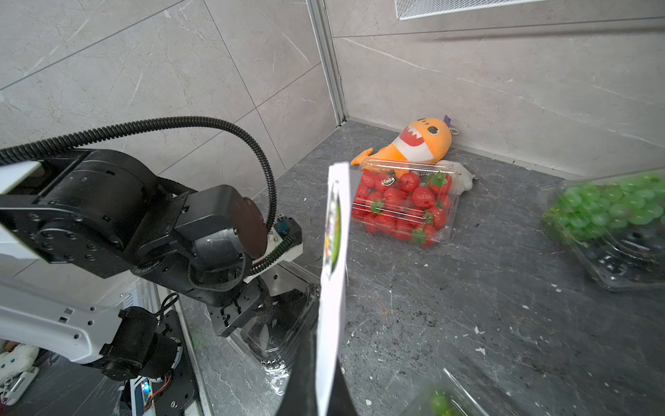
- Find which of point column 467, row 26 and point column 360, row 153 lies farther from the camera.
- point column 360, row 153
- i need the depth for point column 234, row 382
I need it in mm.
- 386 mm
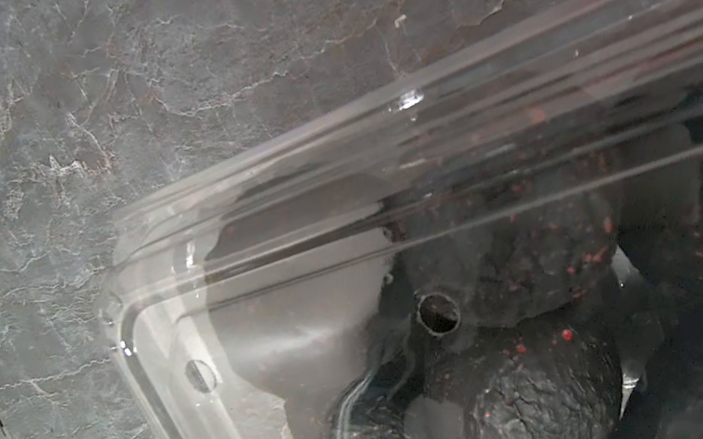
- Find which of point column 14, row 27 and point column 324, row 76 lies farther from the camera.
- point column 14, row 27
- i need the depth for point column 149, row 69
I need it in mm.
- 225 mm
